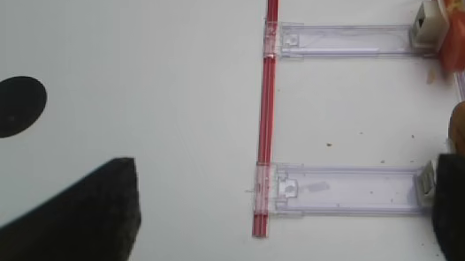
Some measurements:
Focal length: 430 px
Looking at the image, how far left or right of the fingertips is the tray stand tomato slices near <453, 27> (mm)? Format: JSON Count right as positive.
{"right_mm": 129}

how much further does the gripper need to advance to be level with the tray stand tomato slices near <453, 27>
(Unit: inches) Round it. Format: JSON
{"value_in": 9}

